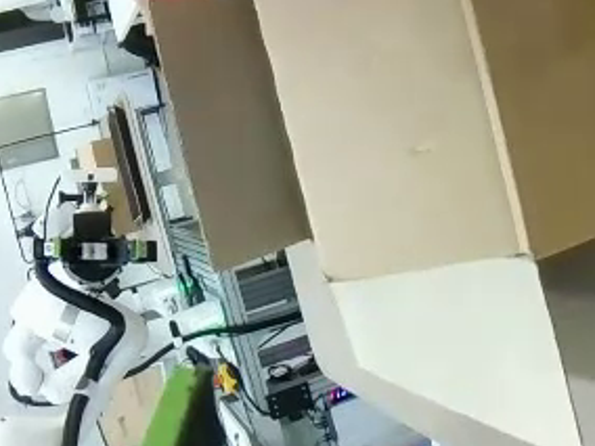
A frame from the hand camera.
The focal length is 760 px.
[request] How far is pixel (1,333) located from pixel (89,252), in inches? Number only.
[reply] 193
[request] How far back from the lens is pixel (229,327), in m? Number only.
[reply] 2.32
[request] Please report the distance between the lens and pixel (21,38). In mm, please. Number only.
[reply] 5177
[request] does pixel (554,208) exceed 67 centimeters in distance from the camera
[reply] No.
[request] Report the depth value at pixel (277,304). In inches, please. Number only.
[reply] 100
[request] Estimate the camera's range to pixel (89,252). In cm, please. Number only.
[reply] 100
